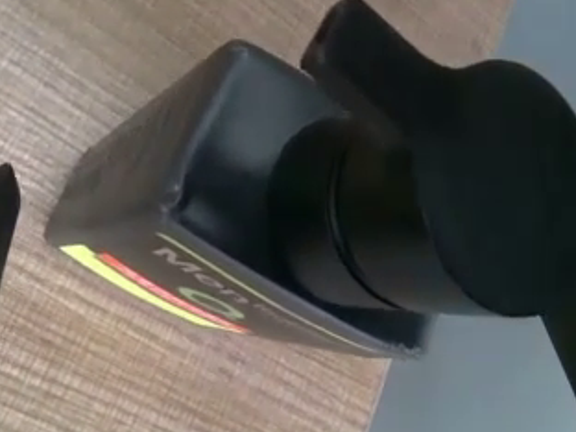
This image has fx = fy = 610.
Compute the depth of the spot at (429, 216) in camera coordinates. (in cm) Around 7.0 cm.
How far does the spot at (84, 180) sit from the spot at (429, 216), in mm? Around 111 mm.
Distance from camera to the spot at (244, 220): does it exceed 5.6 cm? Yes.
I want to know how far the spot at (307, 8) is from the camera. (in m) Around 0.237 m.
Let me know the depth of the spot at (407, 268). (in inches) Around 3.0 in.
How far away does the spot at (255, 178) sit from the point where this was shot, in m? Around 0.101 m.
